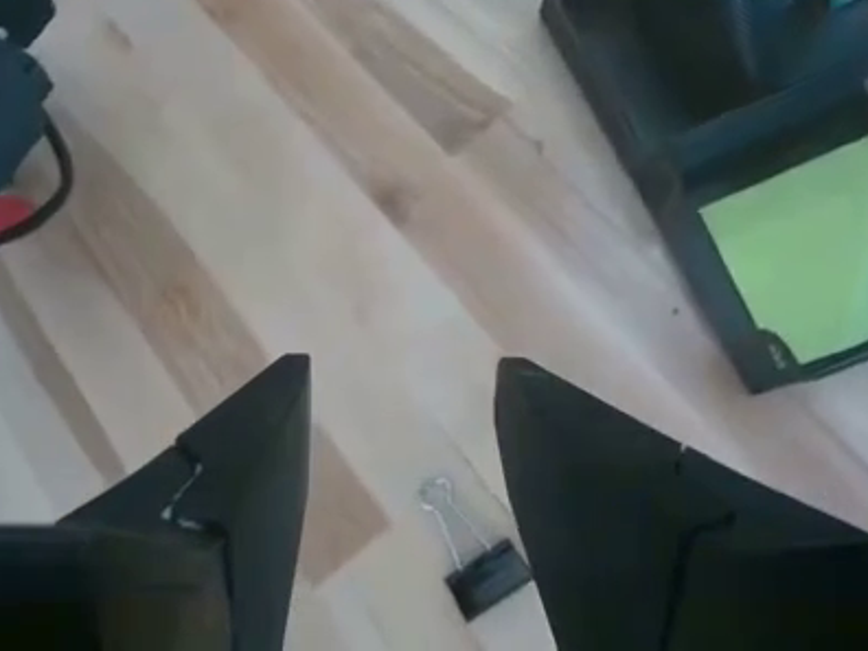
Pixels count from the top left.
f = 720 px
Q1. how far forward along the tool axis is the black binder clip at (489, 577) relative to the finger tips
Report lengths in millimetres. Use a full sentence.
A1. In the gripper's forward direction, the gap from the tips to the black binder clip at (489, 577) measures 133 mm.

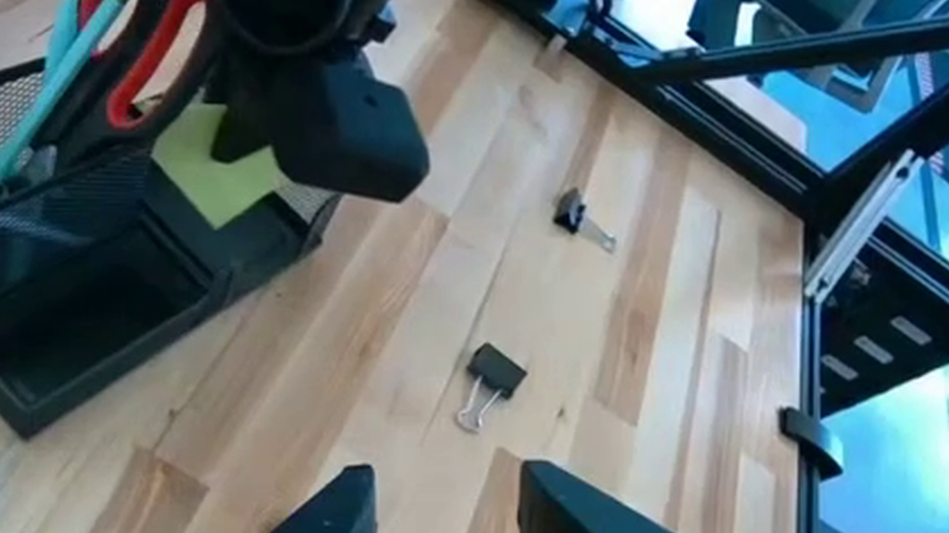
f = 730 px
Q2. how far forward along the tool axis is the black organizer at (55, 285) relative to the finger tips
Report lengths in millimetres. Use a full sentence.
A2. In the gripper's forward direction, the gap from the tips to the black organizer at (55, 285) measures 247 mm.

